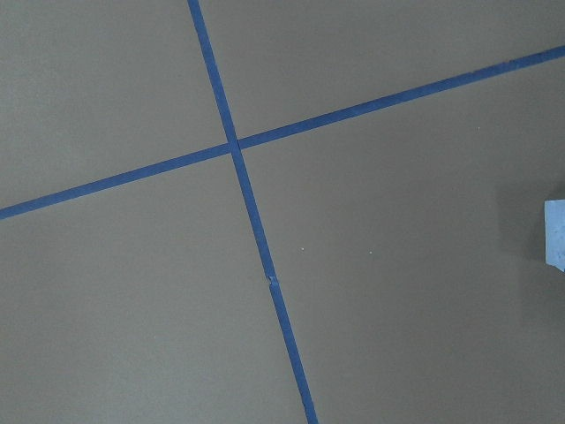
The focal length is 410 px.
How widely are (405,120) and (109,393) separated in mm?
402

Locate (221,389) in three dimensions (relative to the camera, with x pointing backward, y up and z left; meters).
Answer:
(-0.414, -0.177, 0.062)

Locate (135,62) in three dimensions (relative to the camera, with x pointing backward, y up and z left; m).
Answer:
(-0.400, 0.148, 0.144)

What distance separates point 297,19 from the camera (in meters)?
0.393

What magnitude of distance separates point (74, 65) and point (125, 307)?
9.64 inches

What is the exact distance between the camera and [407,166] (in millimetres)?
396

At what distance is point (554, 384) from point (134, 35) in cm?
53.5

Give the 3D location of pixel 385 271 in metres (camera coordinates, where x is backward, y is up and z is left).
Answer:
(-0.402, -0.056, -0.100)

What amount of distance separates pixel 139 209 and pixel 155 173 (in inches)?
1.57

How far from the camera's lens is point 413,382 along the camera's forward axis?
16.03 inches

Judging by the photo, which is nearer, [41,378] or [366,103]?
[366,103]

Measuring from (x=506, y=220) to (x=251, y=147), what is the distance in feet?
0.841

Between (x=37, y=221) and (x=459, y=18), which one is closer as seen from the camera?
(x=459, y=18)

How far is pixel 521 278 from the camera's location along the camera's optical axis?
1.305 feet

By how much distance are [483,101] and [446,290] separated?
18.5 centimetres

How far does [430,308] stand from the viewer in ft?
1.321

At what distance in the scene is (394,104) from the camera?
39.3cm

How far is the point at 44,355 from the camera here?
1.374 ft

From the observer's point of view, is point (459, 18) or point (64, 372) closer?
point (459, 18)

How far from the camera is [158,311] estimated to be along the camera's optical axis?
1.353ft

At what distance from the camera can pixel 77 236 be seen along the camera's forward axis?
0.411 meters
